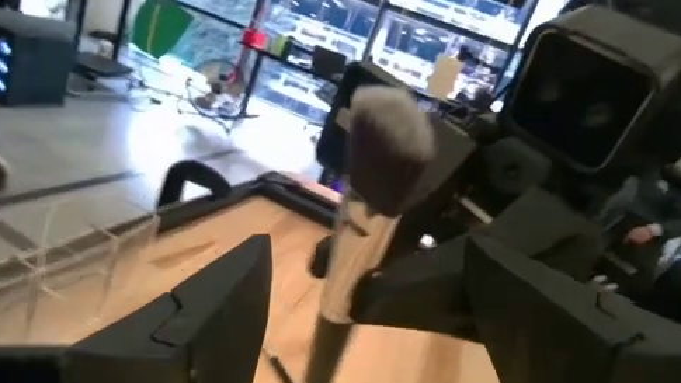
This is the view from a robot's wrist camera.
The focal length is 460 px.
Operator: i need the depth for pixel column 235, row 54
Robot: The distance from the camera to pixel column 235, row 54 is 4.4 m.
Operator: Is the distance from the camera to pixel column 233, row 379 smaller than the distance from the camera to pixel column 489, row 190? Return a boolean.
Robot: True
Operator: Estimate how far pixel column 489, row 190 lies from pixel column 235, row 54 in the physical scene.
Robot: A straight line from pixel column 235, row 54 to pixel column 489, row 190 would be 4.5 m long.
Operator: Depth of pixel column 20, row 111 from the viewer?
Robot: Looking through the camera, pixel column 20, row 111 is about 2.8 m away.
Operator: I'd like the distance from the camera to pixel column 457, row 18.
Robot: In camera coordinates, pixel column 457, row 18 has a depth of 4.0 m.
Operator: What's the range from the camera to pixel column 261, row 355?
Robot: In camera coordinates, pixel column 261, row 355 has a depth of 0.4 m.
